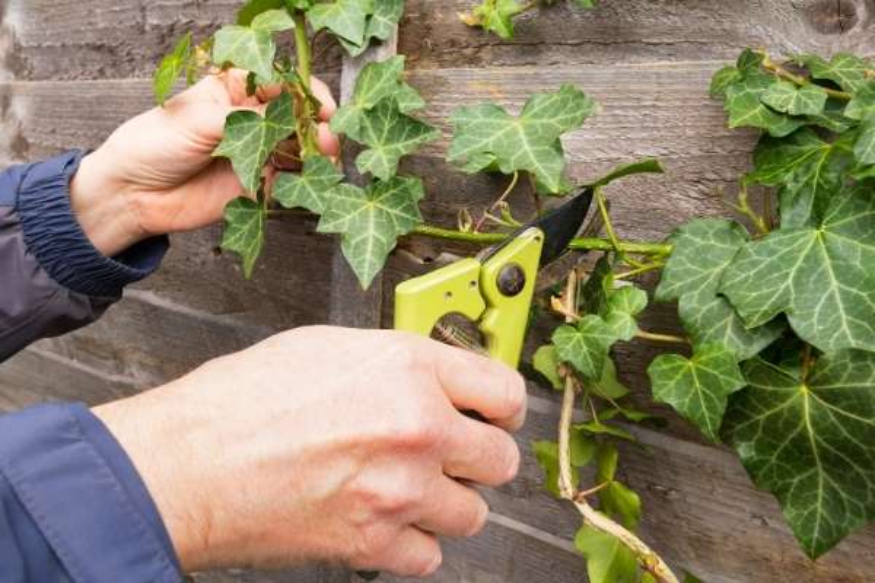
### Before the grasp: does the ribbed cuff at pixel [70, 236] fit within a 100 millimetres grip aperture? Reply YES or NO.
YES.

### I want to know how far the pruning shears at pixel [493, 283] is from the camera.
512 millimetres.

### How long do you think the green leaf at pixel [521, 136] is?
70 millimetres.

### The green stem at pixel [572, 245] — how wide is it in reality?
5 millimetres.

